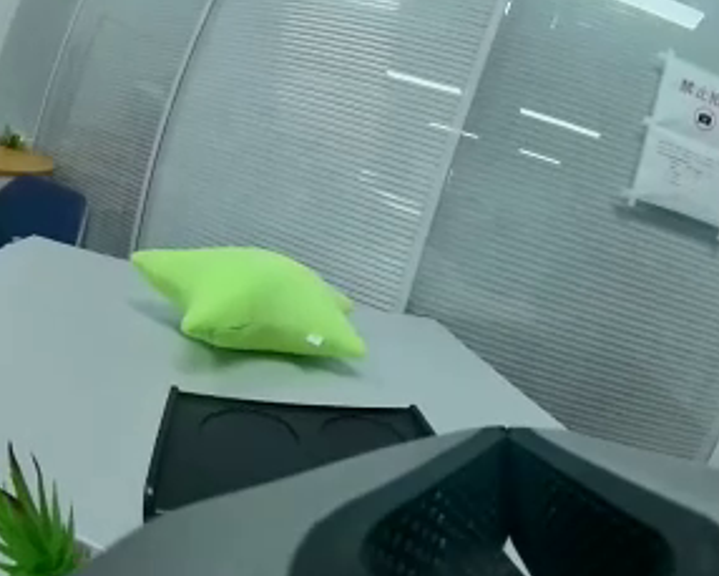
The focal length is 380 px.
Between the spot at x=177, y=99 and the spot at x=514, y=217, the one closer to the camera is the spot at x=514, y=217.
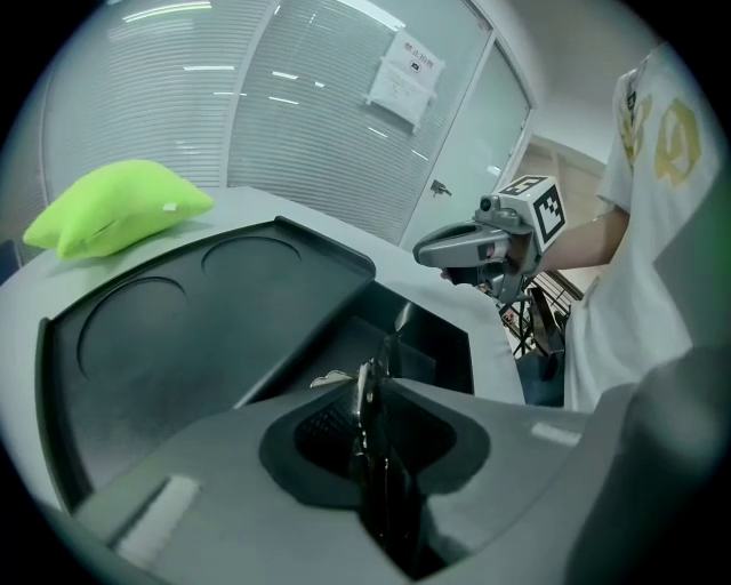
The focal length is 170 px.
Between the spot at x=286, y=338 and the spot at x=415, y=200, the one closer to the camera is the spot at x=286, y=338.
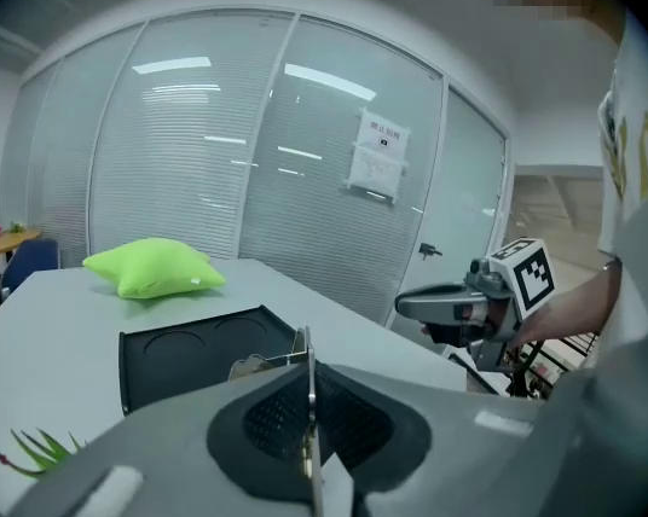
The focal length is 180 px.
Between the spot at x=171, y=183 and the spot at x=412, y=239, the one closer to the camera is the spot at x=171, y=183.
